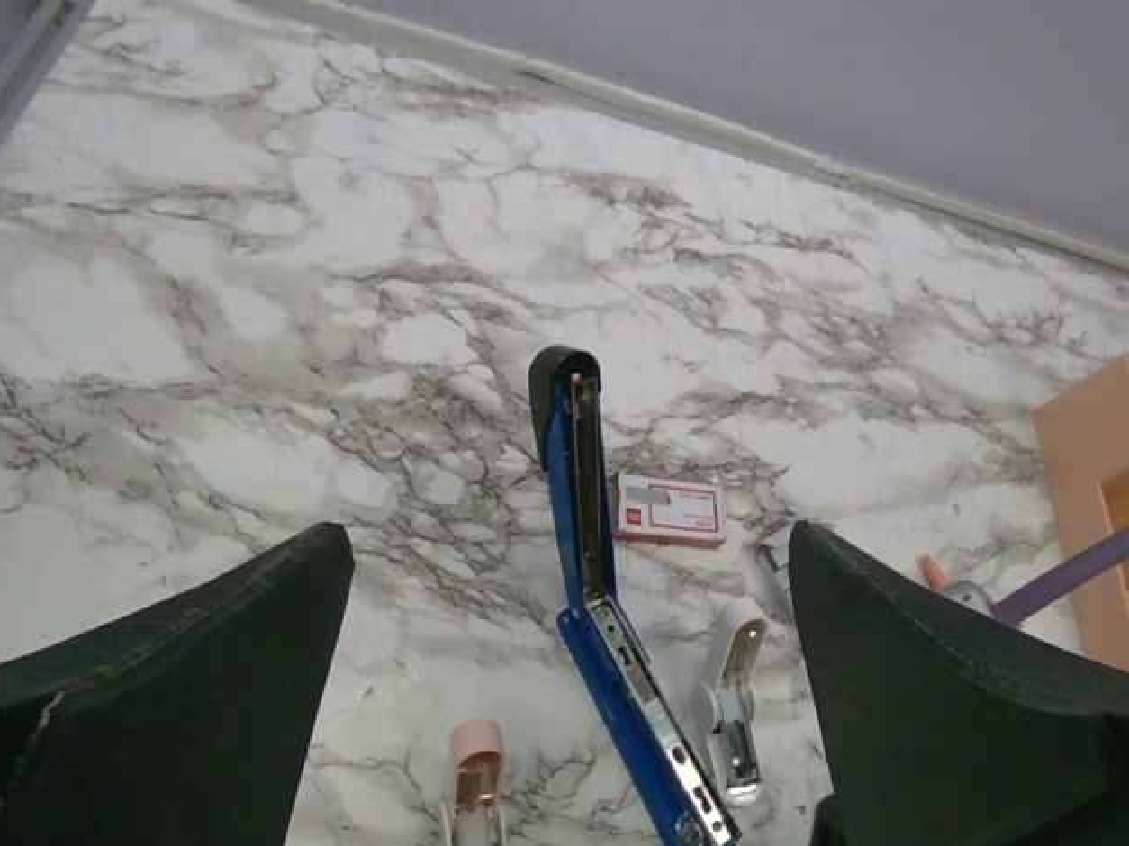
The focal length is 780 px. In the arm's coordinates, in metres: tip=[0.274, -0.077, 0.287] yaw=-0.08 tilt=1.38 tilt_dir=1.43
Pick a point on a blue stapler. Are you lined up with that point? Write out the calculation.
Blue stapler: at (685, 805)
Going straight down, the gripper lands at: (423, 738)
Offset right in the picture ≈ 0.131 m
Offset up in the picture ≈ -0.030 m
Picture right, in the arm's axes = (cos(yaw), sin(yaw)) = (cos(-0.08), sin(-0.08)) = (0.997, -0.080)
Picture up, in the arm's axes = (-sin(yaw), cos(yaw)) = (0.080, 0.997)
Move = offset right × picture right + offset up × picture up = 0.131 × (0.997, -0.080) + (-0.030) × (0.080, 0.997) = (0.128, -0.040) m
New position = tip + move = (0.274, -0.077) + (0.128, -0.040) = (0.402, -0.117) m
Length of the move = √(0.128² + (-0.040)²) = 0.134 m
Lined up (within 0.02 m)? 0.134 ≥ 0.02, so no
